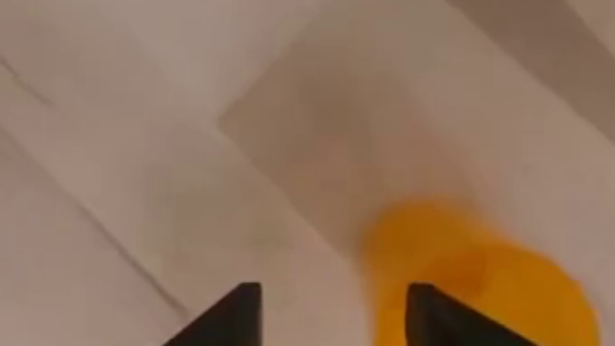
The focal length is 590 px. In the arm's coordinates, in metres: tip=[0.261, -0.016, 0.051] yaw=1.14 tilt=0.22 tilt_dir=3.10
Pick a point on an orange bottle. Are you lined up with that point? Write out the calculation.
Orange bottle: pixel (428, 244)
Spot straight below the gripper: (341, 232)
Offset right in the picture ≈ 0.026 m
Offset up in the picture ≈ -0.004 m
Picture right, in the arm's axes = (cos(yaw), sin(yaw)) = (cos(1.14), sin(1.14)) = (0.418, 0.909)
Picture up, in the arm's axes = (-sin(yaw), cos(yaw)) = (-0.909, 0.418)
Move = offset right · picture right + offset up · picture up = 0.026 · (0.418, 0.909) + (-0.004) · (-0.909, 0.418) = (0.015, 0.022) m
Target = tip + move = (0.261, -0.016) + (0.015, 0.022) = (0.276, 0.006) m
Length of the move = √(0.015² + 0.022²) = 0.027 m
Lined up (within 0.02 m)? 0.027 ≥ 0.02, so no
